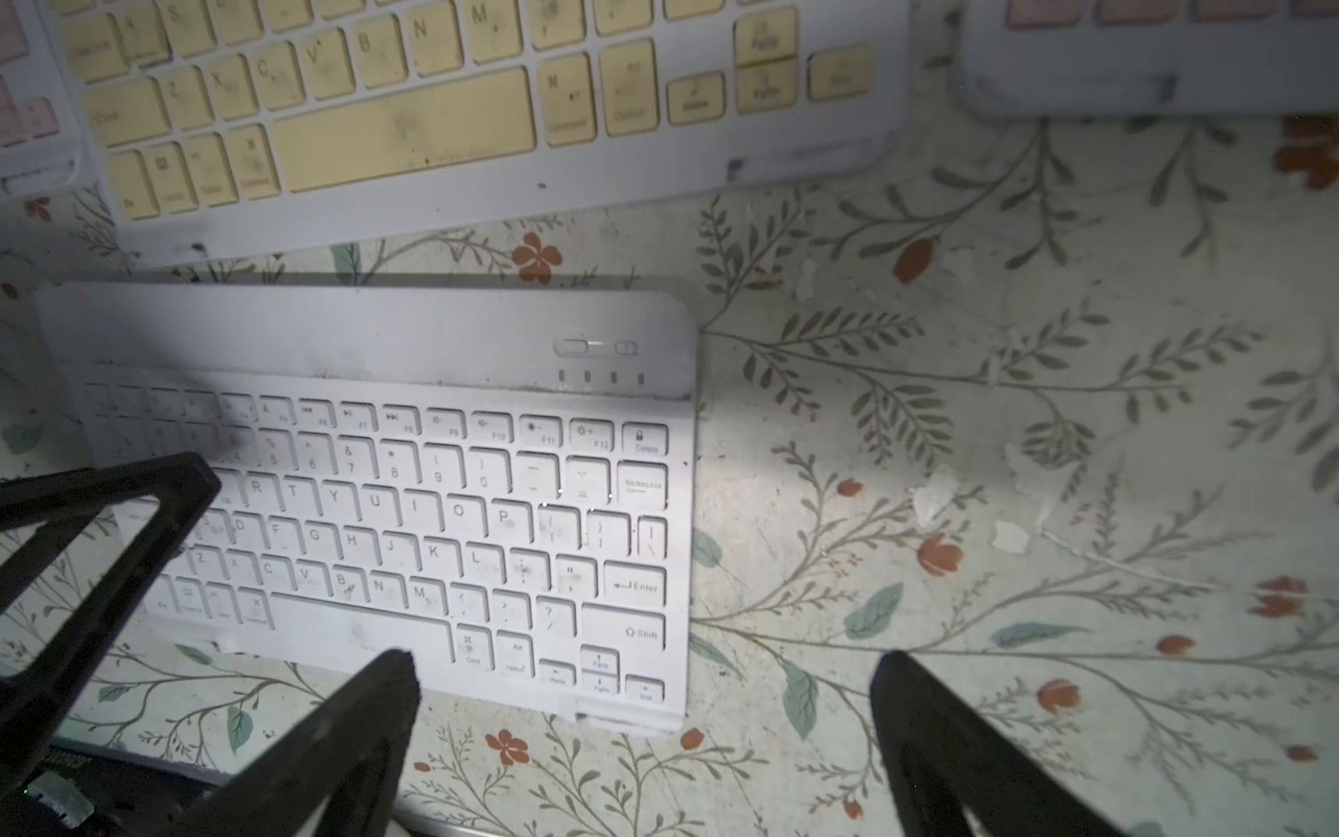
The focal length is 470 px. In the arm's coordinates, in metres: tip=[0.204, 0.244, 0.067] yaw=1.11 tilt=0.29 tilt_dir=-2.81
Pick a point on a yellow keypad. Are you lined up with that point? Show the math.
Yellow keypad: at (630, 59)
Going straight down, the gripper lands at: (690, 534)
Gap right in the picture ≈ -0.017 m
Gap up in the picture ≈ 0.122 m
Picture right, in the arm's axes = (cos(yaw), sin(yaw)) = (cos(1.11), sin(1.11)) = (0.445, 0.896)
Picture up, in the arm's axes = (-sin(yaw), cos(yaw)) = (-0.896, 0.445)
Move = gap right × picture right + gap up × picture up = -0.017 × (0.445, 0.896) + 0.122 × (-0.896, 0.445) = (-0.117, 0.039) m
New position = tip + move = (0.204, 0.244) + (-0.117, 0.039) = (0.087, 0.283) m
Length of the move = √((-0.117)² + 0.039²) = 0.123 m
Lined up (within 0.02 m)? 0.123 ≥ 0.02, so no
